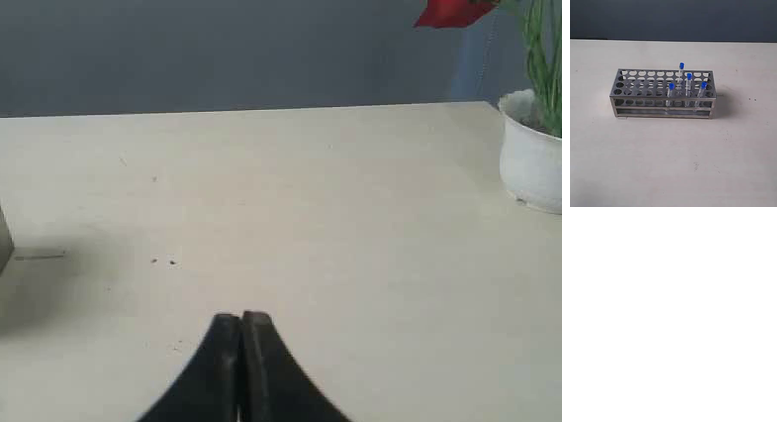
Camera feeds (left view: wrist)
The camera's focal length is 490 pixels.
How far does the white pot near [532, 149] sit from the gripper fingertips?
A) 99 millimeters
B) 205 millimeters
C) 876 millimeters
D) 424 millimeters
D)
